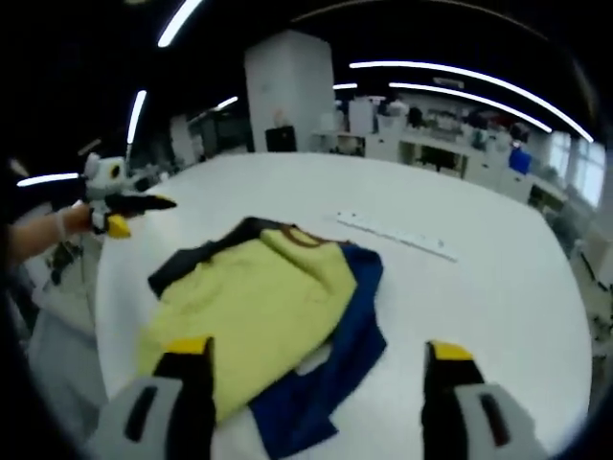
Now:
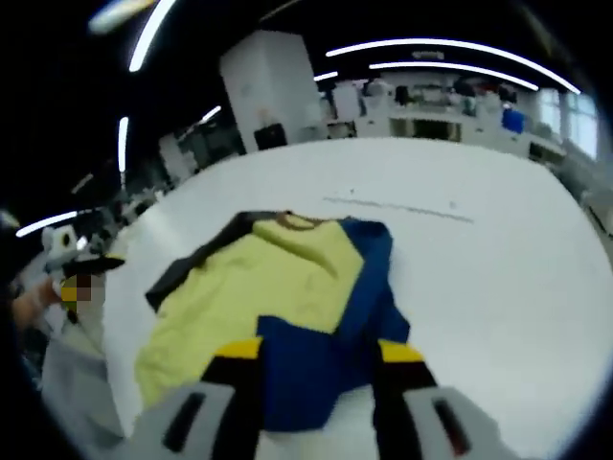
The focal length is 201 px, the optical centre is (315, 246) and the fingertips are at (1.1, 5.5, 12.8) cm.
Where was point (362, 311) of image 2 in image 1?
[352, 328]
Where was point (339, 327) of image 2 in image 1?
[332, 338]
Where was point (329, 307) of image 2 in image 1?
[322, 320]
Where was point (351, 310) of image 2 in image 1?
[343, 325]
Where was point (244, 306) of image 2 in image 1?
[248, 307]
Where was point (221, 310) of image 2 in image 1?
[226, 307]
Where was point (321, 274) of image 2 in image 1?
[318, 290]
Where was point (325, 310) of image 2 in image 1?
[318, 323]
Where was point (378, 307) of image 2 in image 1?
[365, 326]
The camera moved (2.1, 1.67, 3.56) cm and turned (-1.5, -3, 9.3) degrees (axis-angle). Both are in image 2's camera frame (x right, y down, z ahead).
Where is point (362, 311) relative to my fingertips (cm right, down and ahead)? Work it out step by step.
Match in image 1: (352, 328)
Lens distortion: too large to triangulate
Estimated depth ≈ 15.2 cm
Right of the camera ≈ 3.8 cm
Down from the camera ≈ 5.2 cm
From the fingertips = (right, down, depth) - fingertips = (3.8, 5.2, 15.2) - (1.1, 5.5, 12.8) = (2.7, -0.3, 2.4) cm
If I closed now, would that point be between the fingertips? no
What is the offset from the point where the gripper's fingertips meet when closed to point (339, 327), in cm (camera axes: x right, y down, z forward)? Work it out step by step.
Match in image 1: (332, 338)
Lens distortion: small
With the camera's turn undone = (332, 338) rotated by (1.5, 3, -9.3) degrees = (357, 328)
Shift in x = 357 - 339 = 18 px
Pixels from centre = 357 - 315 = 42 px
Depth = (focal length × move right - pixels from centre × move ahead) / shift = (201 × 2.1 - 42 × 3.56) / 18 = (422.1 - 149.52) / 18 = 272.58 / 18 = 15.1 cm
Right of the camera ≈ 1.9 cm
Down from the camera ≈ 6.5 cm
From the fingertips = (right, down, depth) - fingertips = (1.9, 6.5, 15.1) - (1.1, 5.5, 12.8) = (0.8, 1.0, 2.3) cm
If I closed now, would that point be between the fingertips? no
